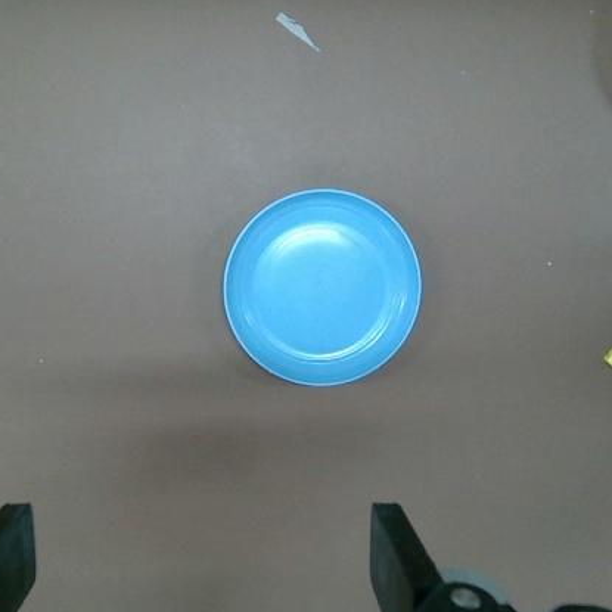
Q: How far are the fingers' ends from the blue plate located at (x=322, y=285)?
A: 43.8 centimetres
